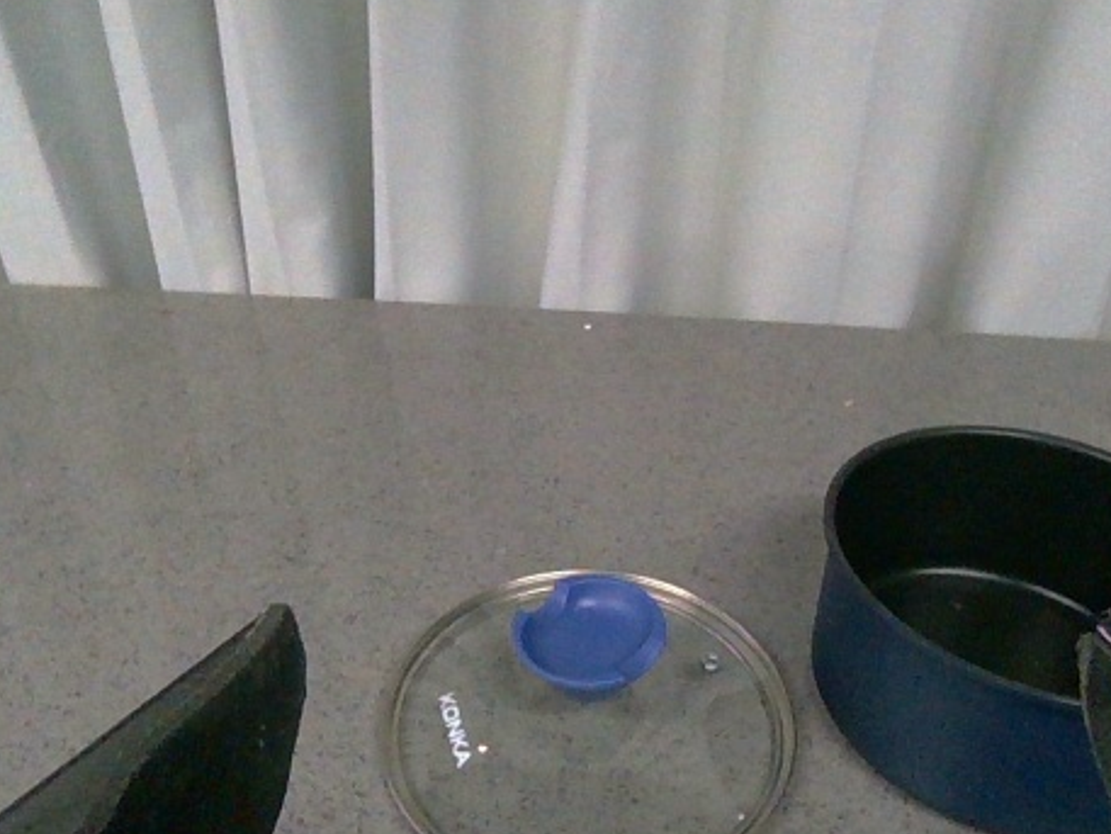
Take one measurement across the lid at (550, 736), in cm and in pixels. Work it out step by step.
Actual span ≈ 16.6 cm
Edge pixels: (385, 736), (793, 736)
Span in pixels = 793 - 385 = 408 px
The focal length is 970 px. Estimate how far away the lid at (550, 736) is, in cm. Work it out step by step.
Depth = focal length · actual span / span in pixels = 970 · 16.6 / 408 = 39.5 cm
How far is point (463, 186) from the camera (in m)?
0.70
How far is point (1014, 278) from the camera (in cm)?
71.0
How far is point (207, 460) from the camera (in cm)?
57.2
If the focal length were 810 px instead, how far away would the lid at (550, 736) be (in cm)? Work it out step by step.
Depth = focal length · actual span / span in pixels = 810 · 16.6 / 408 = 33.0 cm
